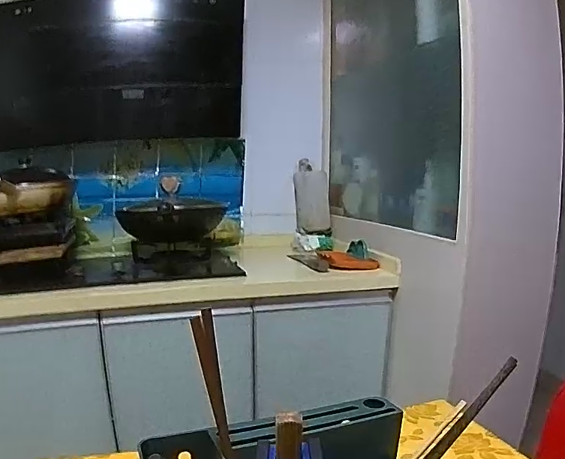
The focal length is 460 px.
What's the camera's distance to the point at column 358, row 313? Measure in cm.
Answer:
Roughly 118.5 centimeters.
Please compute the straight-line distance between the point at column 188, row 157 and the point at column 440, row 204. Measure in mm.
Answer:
About 884 millimeters apart.
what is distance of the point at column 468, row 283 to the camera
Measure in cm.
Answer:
Roughly 95.1 centimeters.
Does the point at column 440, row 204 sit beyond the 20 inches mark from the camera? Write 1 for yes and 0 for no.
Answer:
1
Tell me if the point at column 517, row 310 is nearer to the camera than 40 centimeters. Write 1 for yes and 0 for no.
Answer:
0
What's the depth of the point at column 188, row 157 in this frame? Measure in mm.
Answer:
Roughly 1569 millimeters from the viewpoint.
